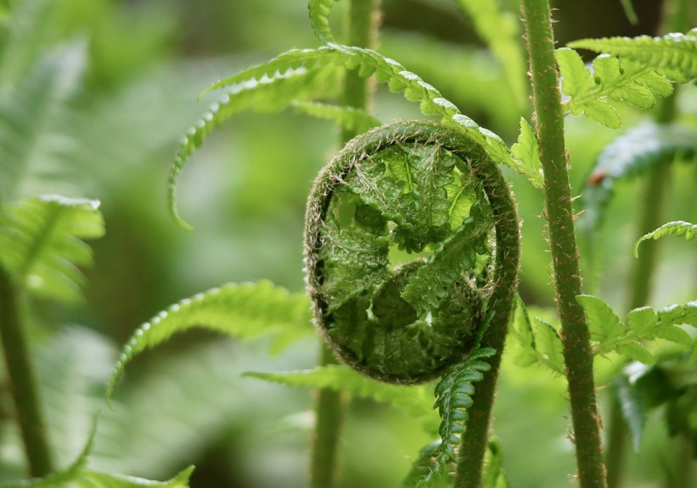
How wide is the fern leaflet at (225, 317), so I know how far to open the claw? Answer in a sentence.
For the fern leaflet at (225, 317), the width is 0.9cm.
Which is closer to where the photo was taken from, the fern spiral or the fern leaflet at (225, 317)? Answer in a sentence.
When the fern spiral and the fern leaflet at (225, 317) are compared by distance to the camera, the closer is the fern spiral.
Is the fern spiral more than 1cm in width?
yep
